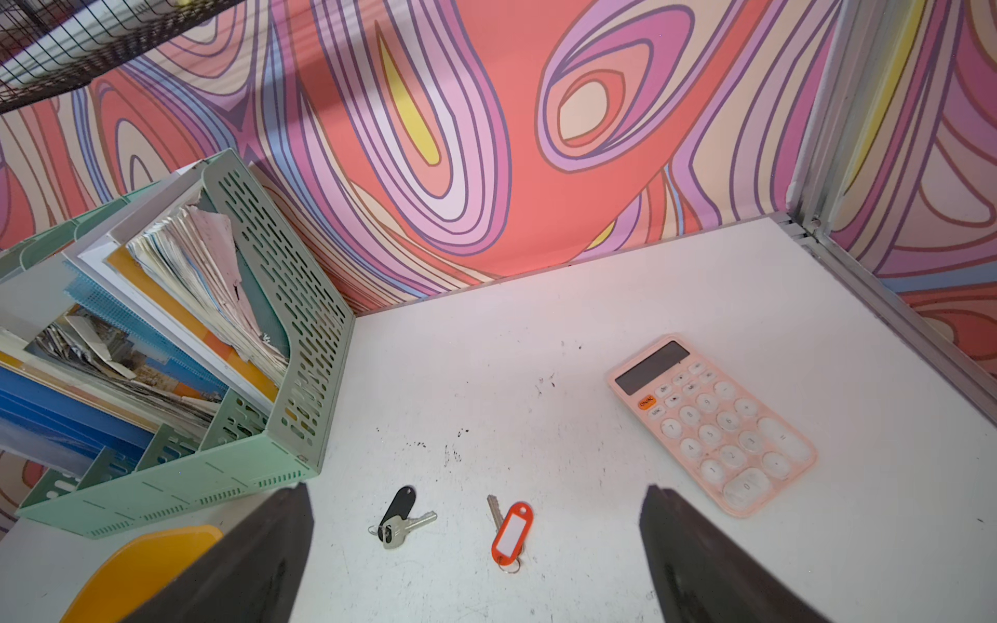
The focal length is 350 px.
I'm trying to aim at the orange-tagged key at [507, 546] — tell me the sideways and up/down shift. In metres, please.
right 0.020 m; down 0.210 m
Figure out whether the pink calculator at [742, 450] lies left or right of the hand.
right
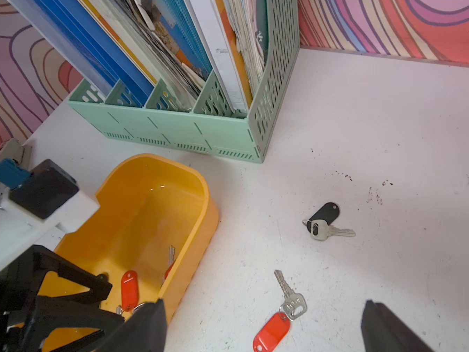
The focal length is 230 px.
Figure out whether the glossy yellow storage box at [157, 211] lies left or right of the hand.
left
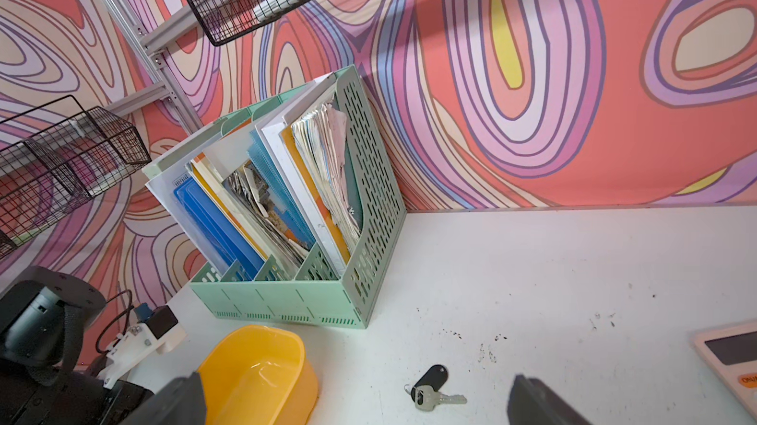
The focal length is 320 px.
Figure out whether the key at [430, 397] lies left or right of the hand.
right
